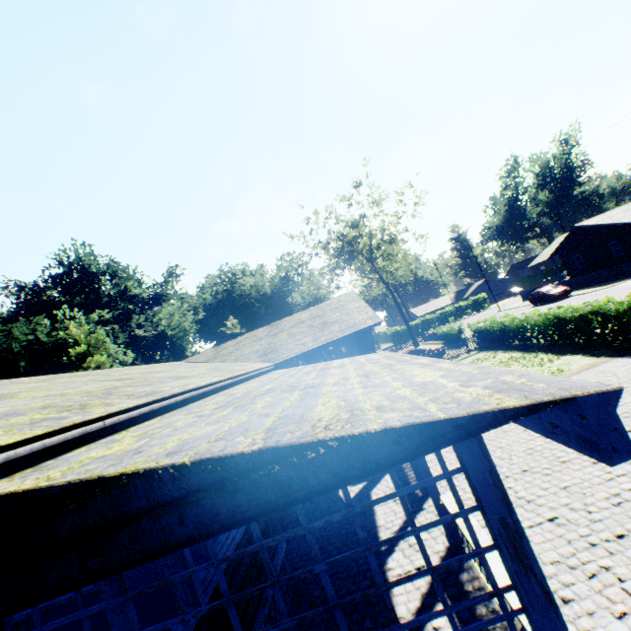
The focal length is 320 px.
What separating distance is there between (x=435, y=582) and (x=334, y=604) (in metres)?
0.73

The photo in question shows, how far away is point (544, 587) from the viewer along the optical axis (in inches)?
82.8

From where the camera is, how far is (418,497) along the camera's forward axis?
310 inches

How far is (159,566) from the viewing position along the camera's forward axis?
24.5 ft

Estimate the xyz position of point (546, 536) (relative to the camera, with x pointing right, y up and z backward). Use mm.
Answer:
(3870, -3705, -5281)

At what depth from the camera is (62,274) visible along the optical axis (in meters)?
39.9

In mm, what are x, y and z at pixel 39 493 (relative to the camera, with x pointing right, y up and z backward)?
(-1671, -1079, -1913)

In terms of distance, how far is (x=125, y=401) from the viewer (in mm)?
3977

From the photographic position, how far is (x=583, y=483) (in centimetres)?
614

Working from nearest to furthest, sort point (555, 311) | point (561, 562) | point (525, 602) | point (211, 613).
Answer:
1. point (525, 602)
2. point (211, 613)
3. point (561, 562)
4. point (555, 311)

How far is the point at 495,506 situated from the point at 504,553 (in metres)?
0.31

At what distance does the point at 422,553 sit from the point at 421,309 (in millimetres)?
81500

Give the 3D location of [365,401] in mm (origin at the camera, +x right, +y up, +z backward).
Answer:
(414, -717, -2623)

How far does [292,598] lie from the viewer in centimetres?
618

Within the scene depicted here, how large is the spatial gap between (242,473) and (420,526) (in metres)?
1.38

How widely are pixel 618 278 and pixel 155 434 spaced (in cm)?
4266

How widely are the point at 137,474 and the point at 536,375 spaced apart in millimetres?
2840

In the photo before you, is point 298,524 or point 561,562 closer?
point 561,562

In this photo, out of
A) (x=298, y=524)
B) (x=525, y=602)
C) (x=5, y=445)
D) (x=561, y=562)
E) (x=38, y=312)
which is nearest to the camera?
(x=525, y=602)

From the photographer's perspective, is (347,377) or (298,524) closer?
(347,377)

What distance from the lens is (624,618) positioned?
3742mm

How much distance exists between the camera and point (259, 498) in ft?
5.94

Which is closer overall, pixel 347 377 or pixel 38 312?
pixel 347 377
